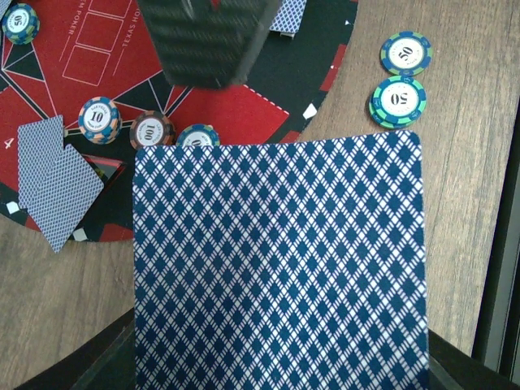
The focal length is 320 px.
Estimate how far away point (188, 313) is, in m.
0.068
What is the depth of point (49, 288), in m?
0.298
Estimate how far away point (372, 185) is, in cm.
6.3
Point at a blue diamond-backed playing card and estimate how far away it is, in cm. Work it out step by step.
Pixel: (279, 272)
Endpoints: (135, 266), (424, 259)
Size in pixels = √((424 − 135)² + (266 − 259)²) = 289 px
Physical size ≈ 6.0 cm
Depth = focal length × physical size ÷ size in pixels = 320 × 6.0 ÷ 289 = 6.6 cm
